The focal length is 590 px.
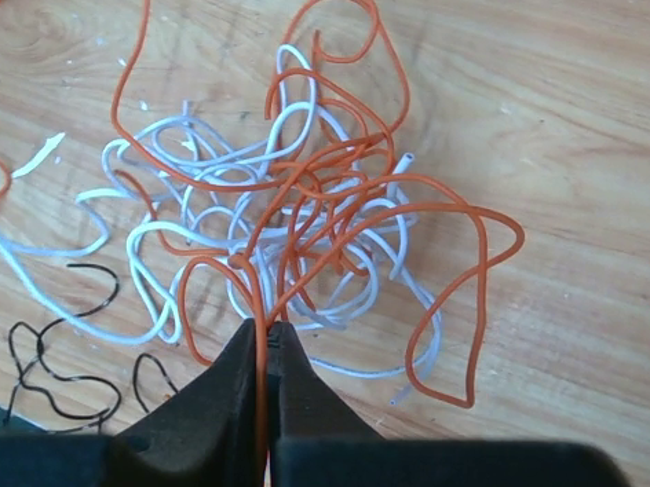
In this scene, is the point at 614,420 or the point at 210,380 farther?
the point at 614,420

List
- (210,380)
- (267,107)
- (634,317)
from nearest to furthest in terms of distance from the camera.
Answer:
1. (210,380)
2. (634,317)
3. (267,107)

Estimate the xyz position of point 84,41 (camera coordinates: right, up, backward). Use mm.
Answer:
(-101, 85, -245)

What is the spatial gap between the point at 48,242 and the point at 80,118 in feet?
0.180

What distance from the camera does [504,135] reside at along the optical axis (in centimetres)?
21.4

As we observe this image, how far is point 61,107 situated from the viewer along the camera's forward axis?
0.812ft

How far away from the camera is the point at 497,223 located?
214mm

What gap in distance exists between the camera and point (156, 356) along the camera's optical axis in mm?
239

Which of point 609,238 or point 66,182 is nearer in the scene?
point 609,238

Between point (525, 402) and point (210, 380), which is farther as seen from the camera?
point (525, 402)

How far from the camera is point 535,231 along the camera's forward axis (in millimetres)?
212

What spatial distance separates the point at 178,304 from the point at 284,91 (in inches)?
3.71

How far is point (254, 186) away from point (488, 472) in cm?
19.3

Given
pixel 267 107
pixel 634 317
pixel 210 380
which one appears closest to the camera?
pixel 210 380

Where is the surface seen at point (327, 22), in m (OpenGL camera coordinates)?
(0.001, 0.084, -0.226)

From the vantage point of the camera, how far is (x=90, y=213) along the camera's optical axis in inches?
9.62

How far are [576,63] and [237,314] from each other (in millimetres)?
153

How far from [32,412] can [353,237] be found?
165 mm

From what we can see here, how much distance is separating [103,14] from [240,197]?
0.099 meters

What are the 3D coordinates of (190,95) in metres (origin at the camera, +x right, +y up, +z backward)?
(-0.054, 0.059, -0.236)

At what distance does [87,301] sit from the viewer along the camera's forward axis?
9.65 inches

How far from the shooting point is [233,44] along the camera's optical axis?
9.17 inches

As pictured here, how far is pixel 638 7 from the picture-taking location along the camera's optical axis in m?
0.206
